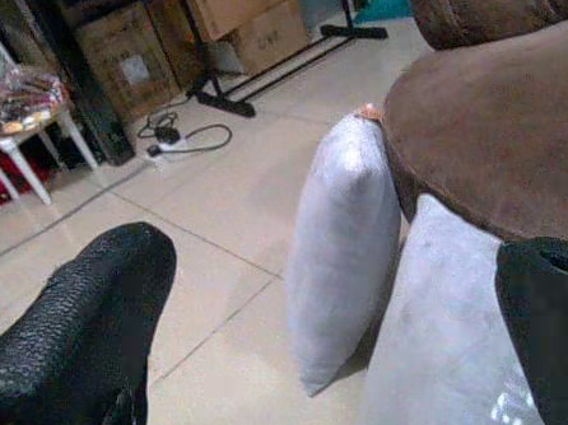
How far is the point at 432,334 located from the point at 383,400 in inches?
4.44

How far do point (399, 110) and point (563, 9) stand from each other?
32.2cm

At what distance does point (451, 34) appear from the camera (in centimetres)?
79.2

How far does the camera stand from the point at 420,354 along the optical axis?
48.6 cm

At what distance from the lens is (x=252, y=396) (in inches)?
34.38

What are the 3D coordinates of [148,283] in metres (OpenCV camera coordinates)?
(-0.023, 0.012, 0.087)

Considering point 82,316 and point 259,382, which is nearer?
point 82,316

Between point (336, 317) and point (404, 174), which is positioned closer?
point (404, 174)

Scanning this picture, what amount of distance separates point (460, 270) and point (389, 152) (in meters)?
0.264

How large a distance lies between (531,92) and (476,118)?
64mm

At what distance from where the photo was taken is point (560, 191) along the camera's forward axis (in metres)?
0.466

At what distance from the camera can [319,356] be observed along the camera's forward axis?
81.1cm

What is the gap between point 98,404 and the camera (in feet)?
0.228

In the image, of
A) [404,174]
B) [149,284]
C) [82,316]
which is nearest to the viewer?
[82,316]

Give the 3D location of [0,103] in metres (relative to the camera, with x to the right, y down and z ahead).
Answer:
(-0.847, -0.326, 1.554)

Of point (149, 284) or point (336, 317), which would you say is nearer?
point (149, 284)

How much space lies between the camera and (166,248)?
100mm

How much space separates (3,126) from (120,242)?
1.718m

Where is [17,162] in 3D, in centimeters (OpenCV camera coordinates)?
(-83.2, -15.7, 162.3)

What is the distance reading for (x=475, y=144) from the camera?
55.3 cm

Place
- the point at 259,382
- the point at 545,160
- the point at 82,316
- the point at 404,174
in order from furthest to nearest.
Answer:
the point at 259,382
the point at 404,174
the point at 545,160
the point at 82,316

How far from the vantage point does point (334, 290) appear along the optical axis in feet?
2.453

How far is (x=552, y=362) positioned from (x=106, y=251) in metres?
0.074
